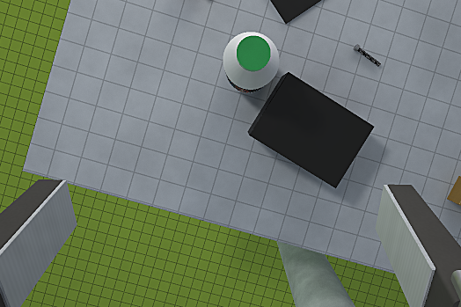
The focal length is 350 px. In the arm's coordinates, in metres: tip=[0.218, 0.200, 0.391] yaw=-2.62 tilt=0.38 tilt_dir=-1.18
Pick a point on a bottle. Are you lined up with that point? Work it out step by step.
Bottle: at (250, 60)
Spot straight below the gripper: (234, 132)
Gap right in the picture: about 0.013 m
Gap up in the picture: about 0.075 m
Picture right, in the arm's axes = (cos(yaw), sin(yaw)) = (cos(-2.62), sin(-2.62)) = (-0.867, -0.498)
Picture up, in the arm's axes = (-sin(yaw), cos(yaw)) = (0.498, -0.867)
Move = gap right * picture right + gap up * picture up = 0.013 * (-0.867, -0.498) + 0.075 * (0.498, -0.867) = (0.026, -0.071) m
New position = tip + move = (0.218, 0.200) + (0.026, -0.071) = (0.244, 0.129) m
Length of the move = sqrt(0.026^2 + (-0.071)^2) = 0.076 m
Lined up (within 0.02 m)? 0.076 >= 0.02, so no
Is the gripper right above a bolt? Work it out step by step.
Bolt: at (366, 54)
Spot straight below the gripper: (234, 132)
Gap right in the picture: about 0.176 m
Gap up in the picture: about 0.108 m
Picture right, in the arm's axes = (cos(yaw), sin(yaw)) = (cos(-2.62), sin(-2.62)) = (-0.867, -0.498)
Picture up, in the arm's axes = (-sin(yaw), cos(yaw)) = (0.498, -0.867)
Move = gap right * picture right + gap up * picture up = 0.176 * (-0.867, -0.498) + 0.108 * (0.498, -0.867) = (-0.099, -0.181) m
New position = tip + move = (0.218, 0.200) + (-0.099, -0.181) = (0.119, 0.019) m
Length of the move = sqrt((-0.099)^2 + (-0.181)^2) = 0.206 m
Lined up (within 0.02 m)? 0.206 >= 0.02, so no
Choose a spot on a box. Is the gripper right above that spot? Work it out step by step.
Box: at (310, 129)
Spot straight below the gripper: (234, 132)
Gap right in the picture: about 0.090 m
Gap up in the picture: about 0.008 m
Picture right, in the arm's axes = (cos(yaw), sin(yaw)) = (cos(-2.62), sin(-2.62)) = (-0.867, -0.498)
Picture up, in the arm's axes = (-sin(yaw), cos(yaw)) = (0.498, -0.867)
Move = gap right * picture right + gap up * picture up = 0.090 * (-0.867, -0.498) + 0.008 * (0.498, -0.867) = (-0.074, -0.052) m
New position = tip + move = (0.218, 0.200) + (-0.074, -0.052) = (0.144, 0.148) m
Length of the move = sqrt((-0.074)^2 + (-0.052)^2) = 0.090 m
Lined up (within 0.02 m)? 0.090 >= 0.02, so no
